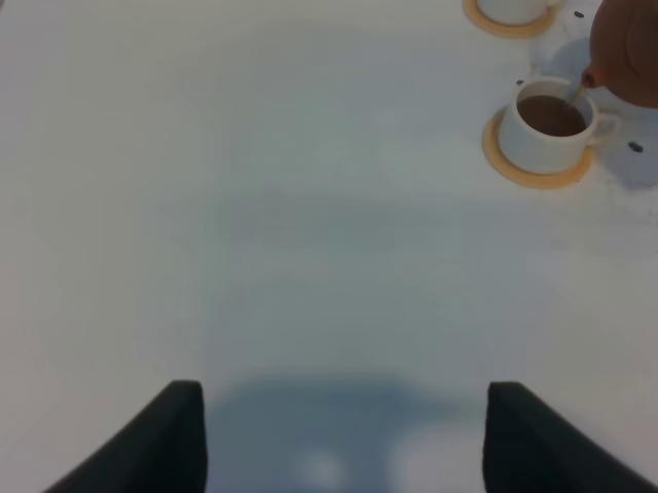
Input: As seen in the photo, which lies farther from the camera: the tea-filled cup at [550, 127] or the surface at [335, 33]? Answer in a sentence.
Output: The surface at [335, 33] is farther.
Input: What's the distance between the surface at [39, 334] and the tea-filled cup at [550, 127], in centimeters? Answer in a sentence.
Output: It comes to 31.9 cm.
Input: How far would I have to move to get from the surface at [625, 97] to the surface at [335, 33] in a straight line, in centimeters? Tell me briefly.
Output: roughly 21.8 cm
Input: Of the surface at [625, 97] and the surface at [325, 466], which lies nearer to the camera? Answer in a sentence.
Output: It's the surface at [325, 466].
